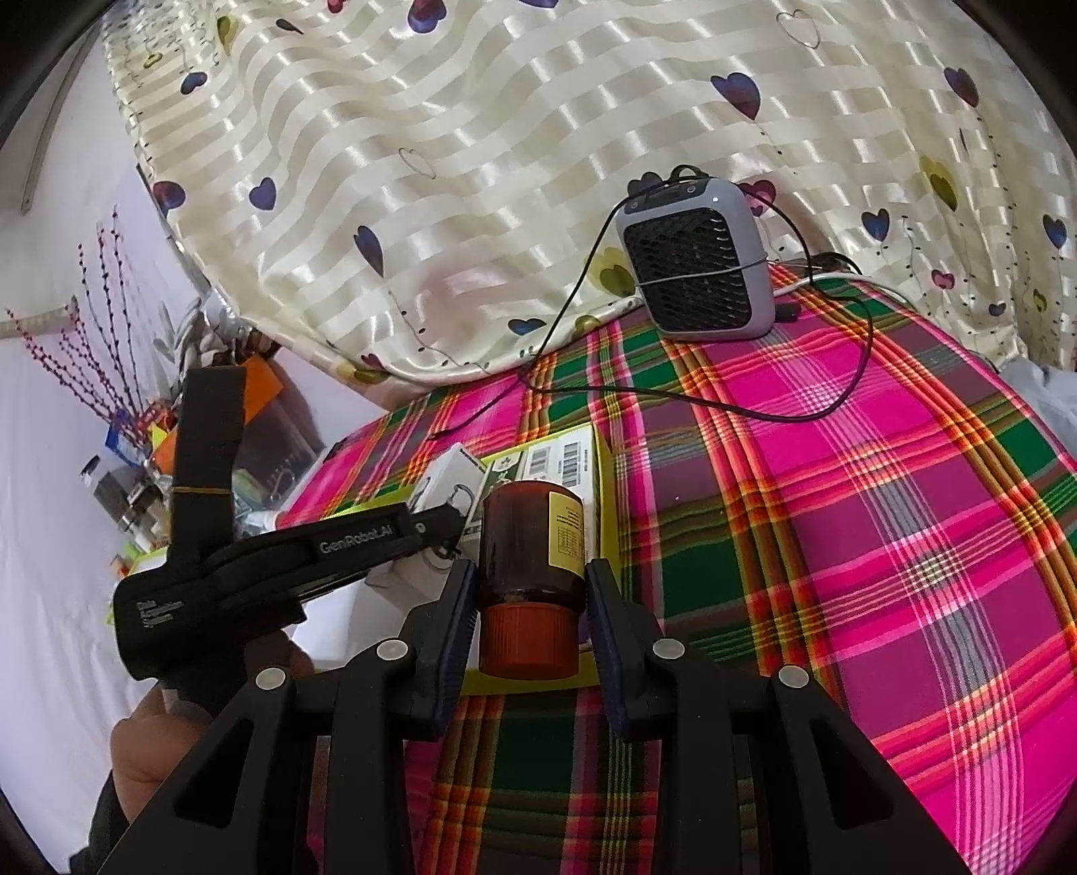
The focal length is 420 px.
Q: Give your best guess for how wide the amber bottle is. Reply in plain English.
A: To fit around the amber bottle, the fingers should spread 2.9 centimeters.
Q: How far from the camera would you say the amber bottle is? Reply in plain English.
A: Seen from the camera, the amber bottle lies at a depth of 11.2 centimeters.
